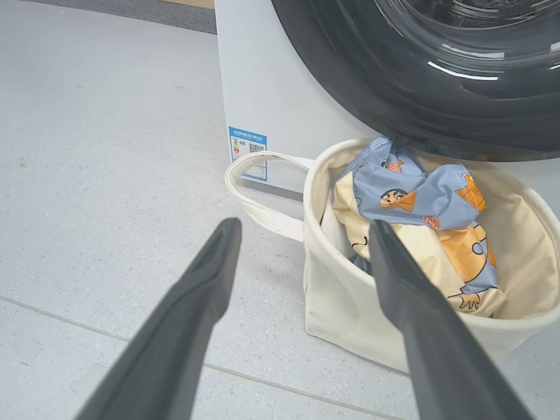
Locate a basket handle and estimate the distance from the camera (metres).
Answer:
(276, 221), 0.374 metres

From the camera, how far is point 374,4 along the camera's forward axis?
33.3 centimetres

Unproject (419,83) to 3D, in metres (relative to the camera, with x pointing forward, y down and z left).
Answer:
(0.352, -0.146, -0.161)

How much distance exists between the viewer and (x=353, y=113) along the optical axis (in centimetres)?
41.1

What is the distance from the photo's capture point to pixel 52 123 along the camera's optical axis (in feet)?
2.649

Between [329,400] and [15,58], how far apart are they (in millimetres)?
1247

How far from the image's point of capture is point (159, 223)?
620 mm

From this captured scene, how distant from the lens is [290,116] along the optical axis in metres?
0.490

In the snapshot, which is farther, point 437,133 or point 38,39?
point 38,39

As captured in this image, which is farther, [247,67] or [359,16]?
[247,67]

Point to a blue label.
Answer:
(246, 147)

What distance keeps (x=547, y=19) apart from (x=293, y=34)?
0.908ft

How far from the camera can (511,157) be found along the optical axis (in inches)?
14.83

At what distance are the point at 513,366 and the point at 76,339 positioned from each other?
2.082 ft

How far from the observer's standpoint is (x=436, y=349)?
0.207 ft

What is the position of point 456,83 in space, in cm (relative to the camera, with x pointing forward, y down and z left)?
(34.2, -14.4, -20.1)

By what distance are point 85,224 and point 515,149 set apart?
2.269 feet

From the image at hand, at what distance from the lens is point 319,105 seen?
0.454 metres

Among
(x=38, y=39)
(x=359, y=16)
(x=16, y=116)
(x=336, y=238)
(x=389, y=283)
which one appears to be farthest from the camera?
(x=38, y=39)
